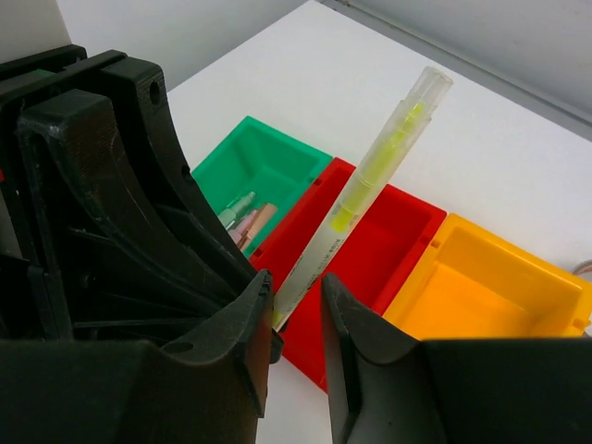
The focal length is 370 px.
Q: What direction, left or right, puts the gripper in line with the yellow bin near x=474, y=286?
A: right
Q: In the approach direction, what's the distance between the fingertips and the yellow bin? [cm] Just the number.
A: 10.4
